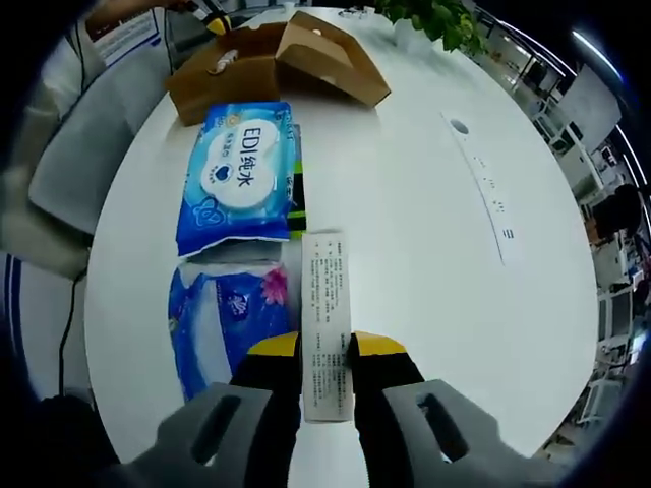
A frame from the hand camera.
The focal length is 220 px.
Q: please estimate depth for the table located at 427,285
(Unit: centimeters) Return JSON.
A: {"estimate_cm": 19.0}
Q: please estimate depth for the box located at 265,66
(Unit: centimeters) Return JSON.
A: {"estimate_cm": 18.7}
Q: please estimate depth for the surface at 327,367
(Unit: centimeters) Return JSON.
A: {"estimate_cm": 10.4}
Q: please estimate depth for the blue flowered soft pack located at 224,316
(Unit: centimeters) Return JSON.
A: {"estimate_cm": 11.5}
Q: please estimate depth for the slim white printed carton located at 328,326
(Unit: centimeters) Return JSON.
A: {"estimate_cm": 11.4}
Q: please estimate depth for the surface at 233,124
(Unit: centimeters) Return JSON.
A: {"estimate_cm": 19.6}
